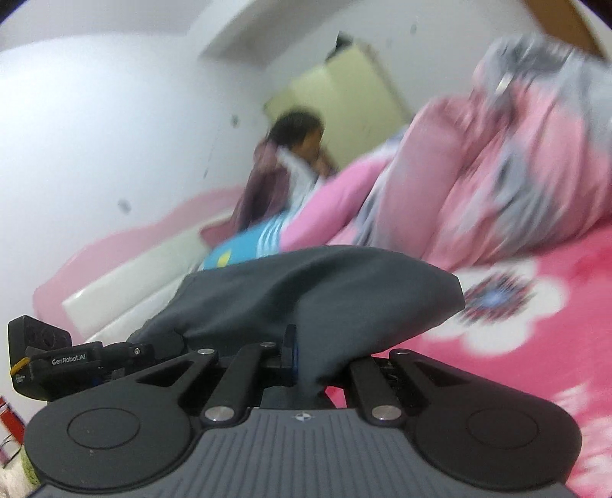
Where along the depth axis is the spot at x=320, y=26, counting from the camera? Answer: 6.7 feet.
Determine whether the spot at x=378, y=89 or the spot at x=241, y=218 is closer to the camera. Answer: The spot at x=241, y=218.
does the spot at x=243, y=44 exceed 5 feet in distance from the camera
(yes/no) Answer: Yes.
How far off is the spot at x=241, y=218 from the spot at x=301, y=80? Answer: 5.0 feet.
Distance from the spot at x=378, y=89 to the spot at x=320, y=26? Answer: 3.5 feet.
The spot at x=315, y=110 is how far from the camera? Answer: 6.8 feet.
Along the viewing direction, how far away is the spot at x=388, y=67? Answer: 6.4 feet.
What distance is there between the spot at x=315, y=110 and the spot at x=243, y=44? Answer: 4.4 feet.
